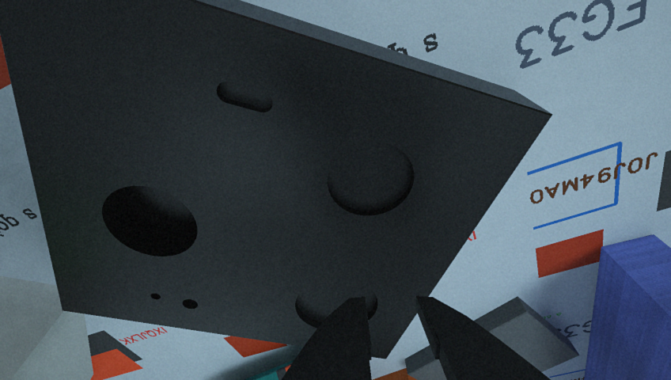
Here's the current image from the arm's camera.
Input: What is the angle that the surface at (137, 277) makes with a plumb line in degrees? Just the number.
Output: 90
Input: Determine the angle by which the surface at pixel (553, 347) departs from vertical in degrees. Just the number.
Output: 90
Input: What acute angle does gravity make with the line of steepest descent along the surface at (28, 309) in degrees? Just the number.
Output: 0
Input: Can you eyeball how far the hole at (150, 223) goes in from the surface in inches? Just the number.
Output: 0.6
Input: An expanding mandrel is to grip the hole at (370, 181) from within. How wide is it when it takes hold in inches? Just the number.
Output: 1.2
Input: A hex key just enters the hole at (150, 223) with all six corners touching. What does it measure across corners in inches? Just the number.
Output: 1.3
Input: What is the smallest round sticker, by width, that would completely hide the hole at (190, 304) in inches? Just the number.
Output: 0.3
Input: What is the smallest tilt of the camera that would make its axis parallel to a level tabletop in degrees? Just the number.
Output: 57
